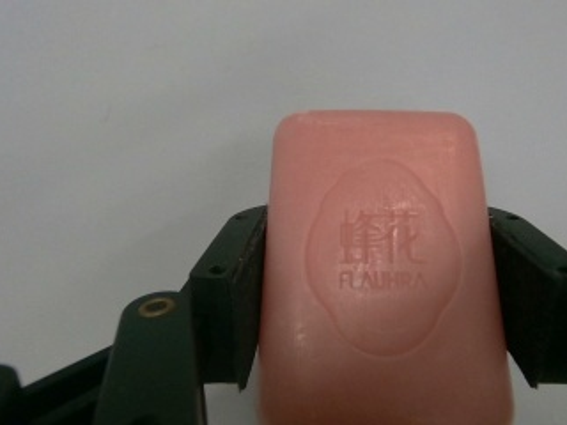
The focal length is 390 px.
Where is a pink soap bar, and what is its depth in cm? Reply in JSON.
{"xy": [381, 266], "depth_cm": 7.9}
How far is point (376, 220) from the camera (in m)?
0.08
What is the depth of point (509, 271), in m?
0.08
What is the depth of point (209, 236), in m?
0.12
